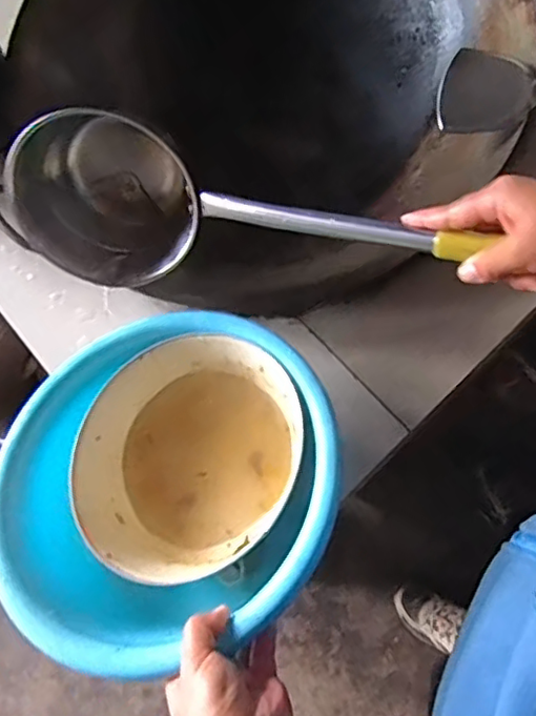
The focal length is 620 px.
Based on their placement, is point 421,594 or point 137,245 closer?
point 137,245

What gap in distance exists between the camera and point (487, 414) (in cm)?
124.1

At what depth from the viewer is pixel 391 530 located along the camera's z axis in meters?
1.337

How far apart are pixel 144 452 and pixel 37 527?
11.0cm

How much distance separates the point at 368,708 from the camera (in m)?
1.288

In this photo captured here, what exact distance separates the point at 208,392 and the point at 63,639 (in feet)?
0.743

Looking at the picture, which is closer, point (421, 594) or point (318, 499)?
point (318, 499)

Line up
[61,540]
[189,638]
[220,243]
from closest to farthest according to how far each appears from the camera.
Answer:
[189,638] < [61,540] < [220,243]

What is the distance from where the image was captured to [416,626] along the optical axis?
124.6cm

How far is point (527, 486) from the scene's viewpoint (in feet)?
4.046

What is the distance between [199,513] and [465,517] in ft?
2.859

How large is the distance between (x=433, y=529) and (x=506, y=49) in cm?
97.6

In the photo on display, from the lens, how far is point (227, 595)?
549 mm

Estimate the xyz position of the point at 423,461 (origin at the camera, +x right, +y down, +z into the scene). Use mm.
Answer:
(330, 217, 1321)

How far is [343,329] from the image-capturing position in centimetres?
63.8

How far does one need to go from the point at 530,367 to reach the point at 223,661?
0.827 m

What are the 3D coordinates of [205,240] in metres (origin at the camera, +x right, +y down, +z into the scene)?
(-0.068, -0.129, 0.679)

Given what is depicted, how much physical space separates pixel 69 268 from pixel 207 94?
1.134 feet

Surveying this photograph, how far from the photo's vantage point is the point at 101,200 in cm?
60.4

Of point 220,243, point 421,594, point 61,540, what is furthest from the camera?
point 421,594

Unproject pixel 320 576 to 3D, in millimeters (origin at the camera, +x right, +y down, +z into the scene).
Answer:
(109, 444, 1312)

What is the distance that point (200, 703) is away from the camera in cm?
40.2

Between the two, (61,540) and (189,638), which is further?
(61,540)
